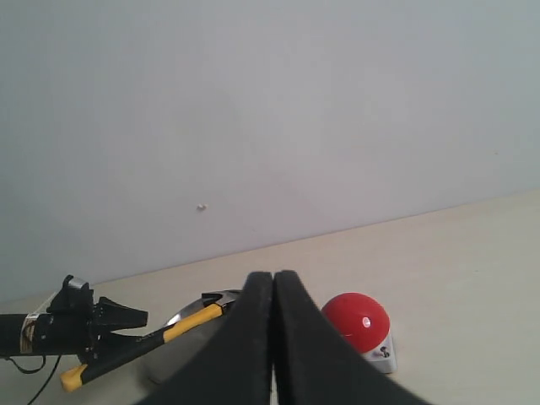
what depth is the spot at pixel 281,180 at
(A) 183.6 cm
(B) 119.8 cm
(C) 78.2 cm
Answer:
C
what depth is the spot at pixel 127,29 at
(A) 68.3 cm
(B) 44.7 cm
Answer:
A
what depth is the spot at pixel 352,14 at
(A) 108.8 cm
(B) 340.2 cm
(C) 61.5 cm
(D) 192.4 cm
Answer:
C
